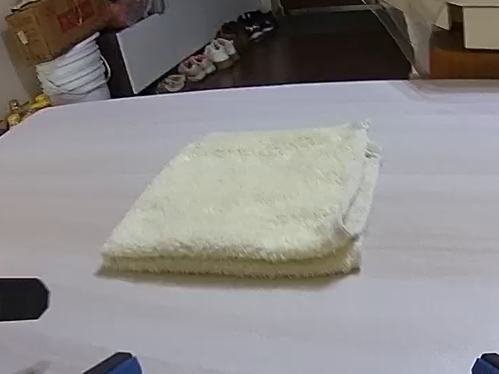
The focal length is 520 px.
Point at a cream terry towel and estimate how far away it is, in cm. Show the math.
Location: (262, 203)
Edge pixels: (126, 215), (373, 196)
Span in the image = sqrt((373 - 126)**2 + (215 - 196)**2) = 248 px
Real span ~ 14.9 cm
Depth = focal length * real span / span in the image = 520 * 14.9 / 248 = 31.2 cm
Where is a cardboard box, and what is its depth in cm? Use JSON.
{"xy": [47, 25], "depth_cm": 172.5}
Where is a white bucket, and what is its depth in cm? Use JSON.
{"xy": [78, 76], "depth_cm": 190.2}
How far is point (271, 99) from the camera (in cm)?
47.4
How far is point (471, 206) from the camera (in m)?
0.283
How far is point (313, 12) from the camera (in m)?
3.354
